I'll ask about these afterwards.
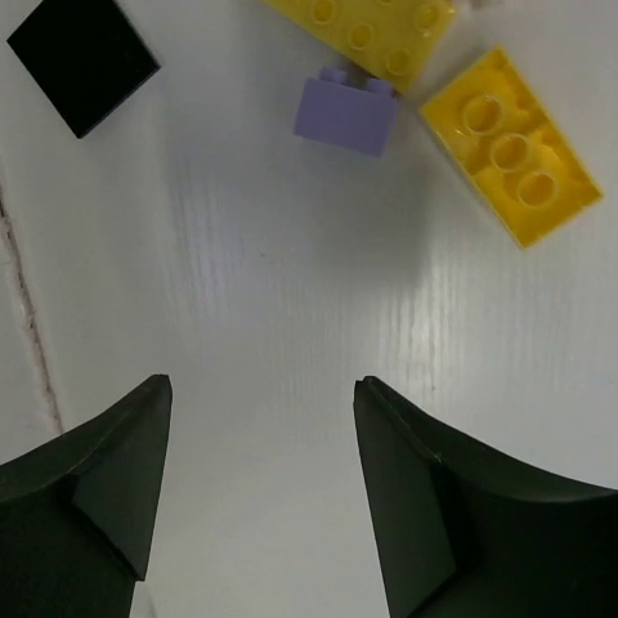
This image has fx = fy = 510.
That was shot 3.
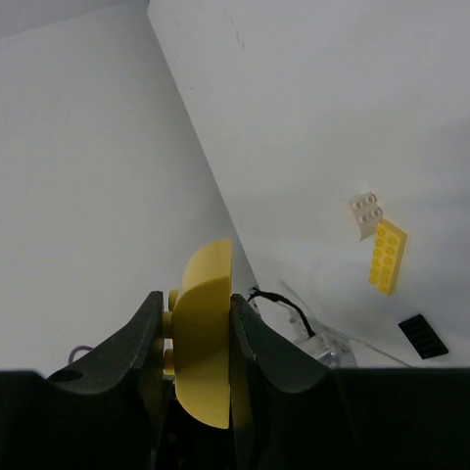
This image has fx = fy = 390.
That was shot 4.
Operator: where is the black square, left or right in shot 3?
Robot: Left.
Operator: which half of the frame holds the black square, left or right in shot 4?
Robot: Right.
